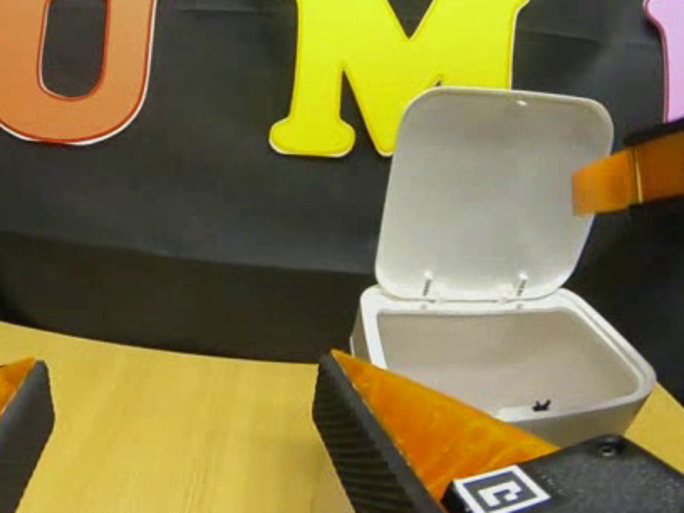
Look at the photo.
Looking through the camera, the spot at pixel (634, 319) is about 31 inches away.
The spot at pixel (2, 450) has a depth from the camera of 4 inches.
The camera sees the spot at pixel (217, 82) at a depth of 22 inches.
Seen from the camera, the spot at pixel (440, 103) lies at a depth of 13 inches.
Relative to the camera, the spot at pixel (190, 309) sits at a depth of 27 inches.
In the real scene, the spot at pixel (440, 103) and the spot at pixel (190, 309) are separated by 19 inches, point to point.
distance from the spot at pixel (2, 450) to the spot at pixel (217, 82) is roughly 22 inches
